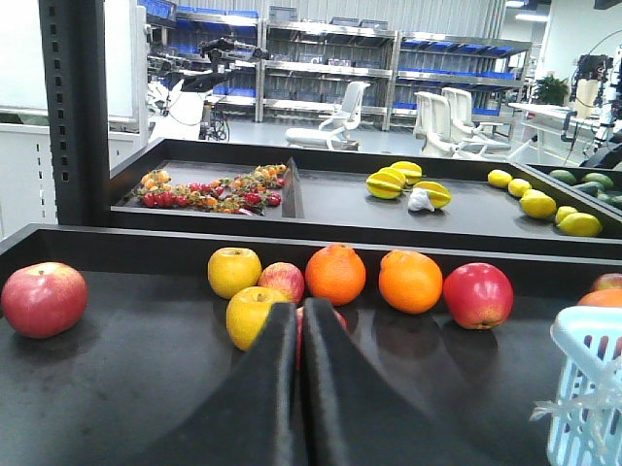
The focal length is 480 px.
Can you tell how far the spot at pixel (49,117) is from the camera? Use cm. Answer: 74.4 cm.
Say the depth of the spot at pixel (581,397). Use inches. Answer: 13.7 in.
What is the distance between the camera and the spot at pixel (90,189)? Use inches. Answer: 31.2 in.
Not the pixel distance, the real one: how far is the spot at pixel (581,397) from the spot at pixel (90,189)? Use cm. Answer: 72.2 cm.
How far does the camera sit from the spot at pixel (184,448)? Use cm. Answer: 6.3 cm.
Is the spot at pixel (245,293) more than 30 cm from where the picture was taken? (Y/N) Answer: Y.
